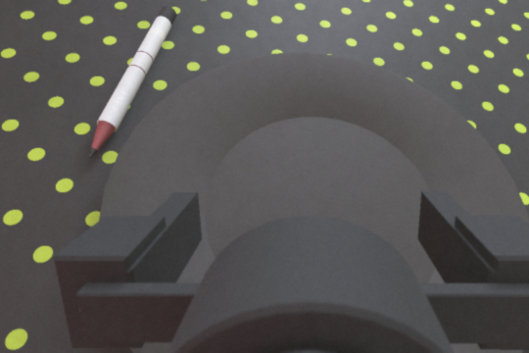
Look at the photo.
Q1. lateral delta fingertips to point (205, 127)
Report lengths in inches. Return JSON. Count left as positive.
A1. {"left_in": 2.5}

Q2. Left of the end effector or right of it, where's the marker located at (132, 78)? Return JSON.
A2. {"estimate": "left"}

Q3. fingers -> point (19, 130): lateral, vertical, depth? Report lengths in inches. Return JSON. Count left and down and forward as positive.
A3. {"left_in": 6.8, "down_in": -1.0, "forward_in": 2.8}

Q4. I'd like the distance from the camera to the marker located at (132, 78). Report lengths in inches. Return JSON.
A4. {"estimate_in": 10.0}

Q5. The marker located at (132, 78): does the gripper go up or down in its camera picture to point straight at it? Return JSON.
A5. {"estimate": "up"}

